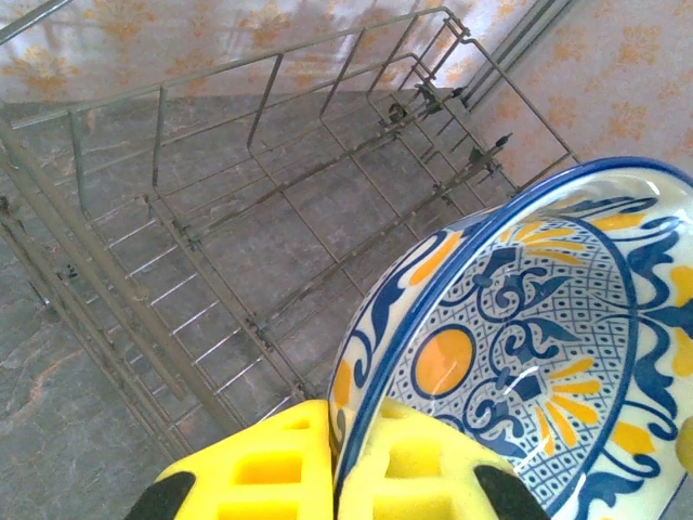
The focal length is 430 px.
(1) Okay, how far behind the point at (351,467) does the point at (638,298) sit?
1. 30 millimeters
2. 58 millimeters
Solution: 2. 58 millimeters
(2) What distance is the point at (180,115) from the camera at?
1. 480 millimeters
2. 262 millimeters
Solution: 1. 480 millimeters
(3) I'd like the distance from the camera to the point at (591,429).
1. 135 millimeters
2. 201 millimeters
3. 91 millimeters
4. 298 millimeters
Solution: 1. 135 millimeters
(4) What distance is there between the point at (429,98) and the point at (540,431)?
1. 499 millimeters
2. 835 millimeters
3. 298 millimeters
Solution: 1. 499 millimeters
(5) Who's closer to the camera, the point at (540,431) or the point at (549,245)?
1. the point at (540,431)
2. the point at (549,245)
Solution: 2. the point at (549,245)
(6) How far does the camera sit from the point at (429,98)?
1. 1490 millimeters
2. 911 millimeters
3. 557 millimeters
4. 340 millimeters
Solution: 3. 557 millimeters
